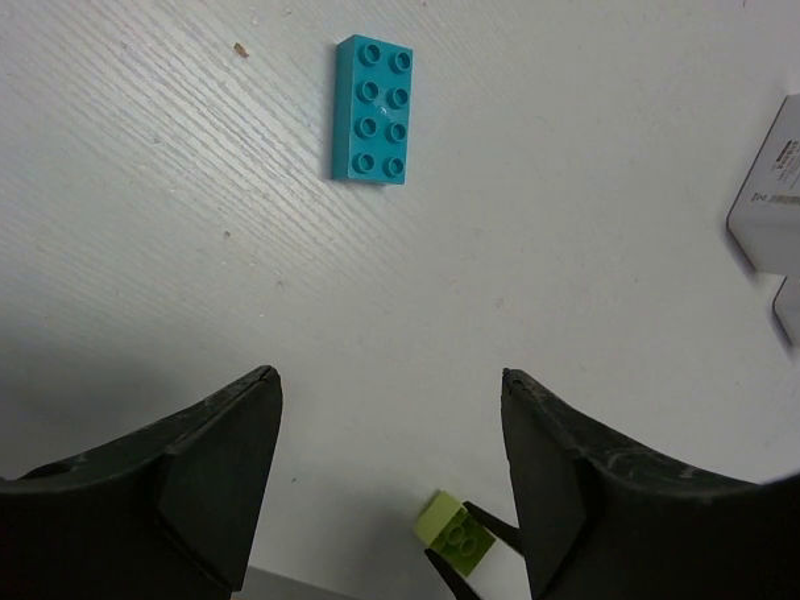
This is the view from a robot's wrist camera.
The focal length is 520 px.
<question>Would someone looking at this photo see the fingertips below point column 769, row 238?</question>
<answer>yes</answer>
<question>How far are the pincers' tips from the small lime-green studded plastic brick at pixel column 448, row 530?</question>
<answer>20.0 cm</answer>
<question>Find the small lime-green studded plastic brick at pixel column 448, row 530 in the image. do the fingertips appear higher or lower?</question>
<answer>higher</answer>
